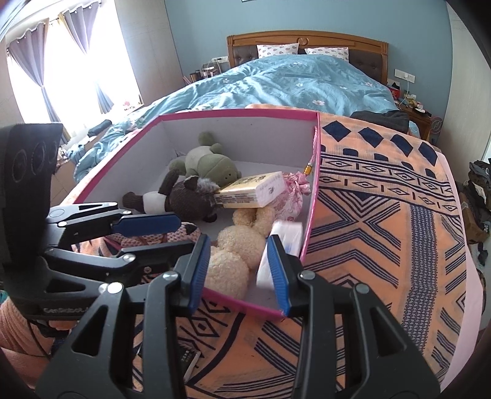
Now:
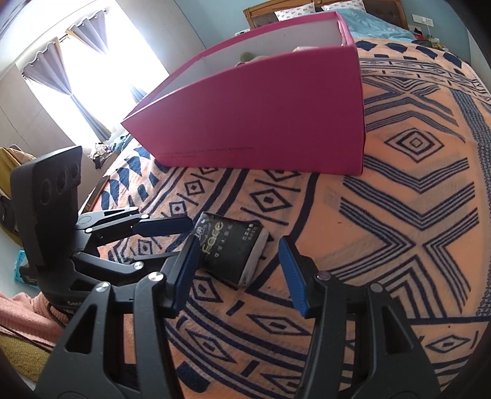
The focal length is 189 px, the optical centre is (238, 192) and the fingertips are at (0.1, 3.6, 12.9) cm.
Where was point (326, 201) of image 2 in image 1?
[246, 338]
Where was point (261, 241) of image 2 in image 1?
[195, 359]
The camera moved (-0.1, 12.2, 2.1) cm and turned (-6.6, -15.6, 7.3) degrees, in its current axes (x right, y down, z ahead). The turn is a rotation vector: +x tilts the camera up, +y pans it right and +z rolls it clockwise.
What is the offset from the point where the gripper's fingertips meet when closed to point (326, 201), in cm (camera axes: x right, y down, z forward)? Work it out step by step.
In image 1: (246, 338)
Lens distortion: too large to triangulate
Depth by eye: about 13.7 cm
Right of the camera: about 6.9 cm
Down from the camera: about 0.7 cm
From the fingertips = (right, down, depth) - fingertips = (6.9, 0.7, 13.7) - (0.1, 3.6, 12.9) = (6.8, -2.9, 0.8) cm
Between the fingers? no
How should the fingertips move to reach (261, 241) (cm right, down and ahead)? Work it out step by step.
In image 1: (195, 359)
Lens distortion: too large to triangulate
Depth by eye: about 13.3 cm
Right of the camera = (x - centre x) * depth / focal length = (261 - 238) * 13.3 / 189 = 1.6 cm
Down from the camera = (y - centre y) * depth / focal length = (241 - 192) * 13.3 / 189 = 3.4 cm
From the fingertips = (right, down, depth) - fingertips = (1.6, 3.4, 13.3) - (0.1, 3.6, 12.9) = (1.5, -0.2, 0.4) cm
Between the fingers? yes
